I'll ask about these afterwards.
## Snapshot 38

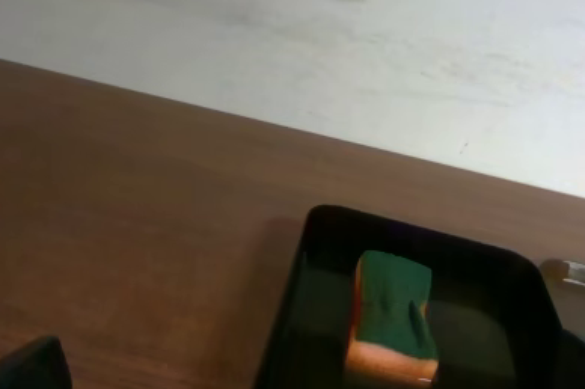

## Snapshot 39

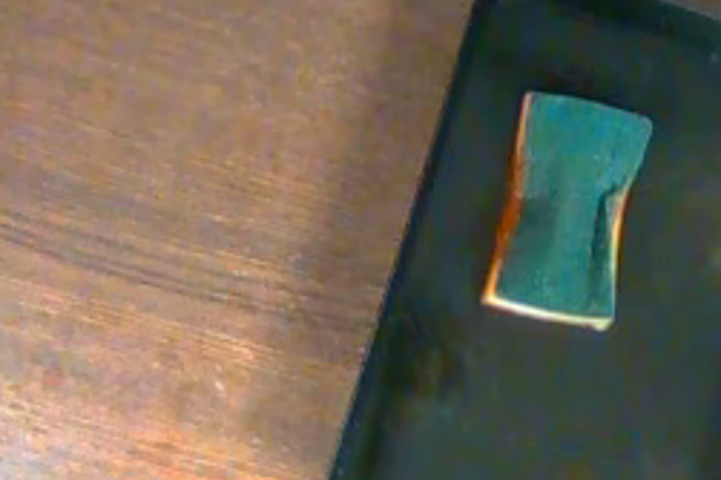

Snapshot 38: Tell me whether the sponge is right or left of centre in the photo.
right
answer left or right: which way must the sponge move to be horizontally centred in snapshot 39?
left
